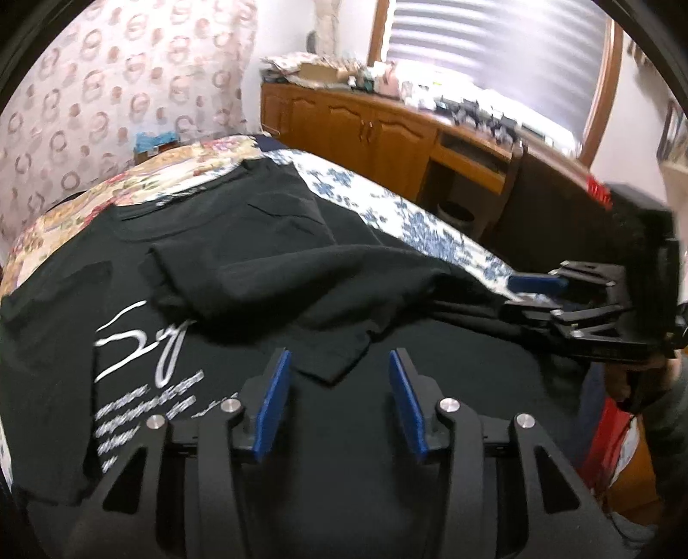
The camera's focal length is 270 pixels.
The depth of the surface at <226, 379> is 5 in.
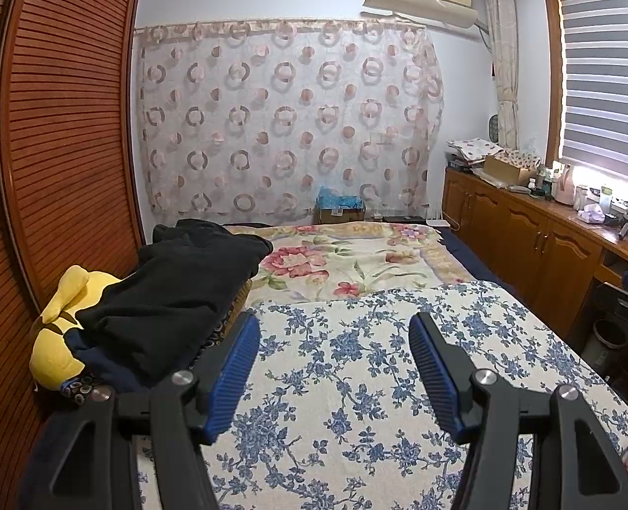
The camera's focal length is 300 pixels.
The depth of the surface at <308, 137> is 80 in.
